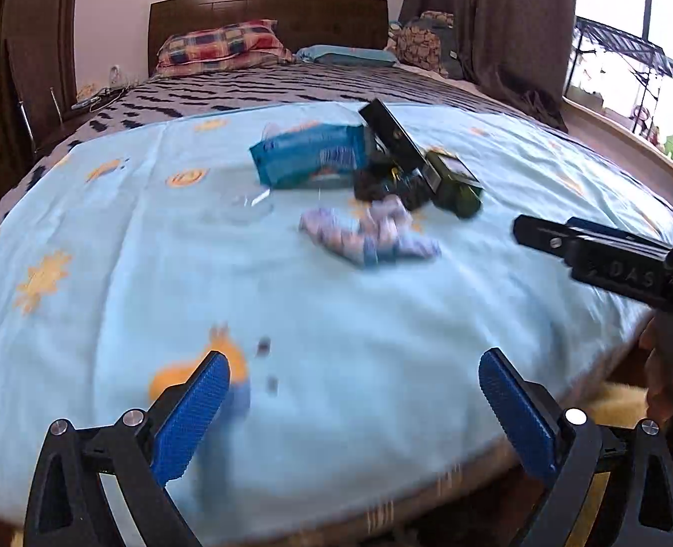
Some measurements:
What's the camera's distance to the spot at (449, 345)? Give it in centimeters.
14 cm
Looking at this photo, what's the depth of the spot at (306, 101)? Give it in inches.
21 in
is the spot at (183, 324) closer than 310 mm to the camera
Yes
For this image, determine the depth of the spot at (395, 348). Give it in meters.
0.14 m
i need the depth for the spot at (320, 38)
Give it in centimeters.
145 cm
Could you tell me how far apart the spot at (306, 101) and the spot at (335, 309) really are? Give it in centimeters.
52 cm
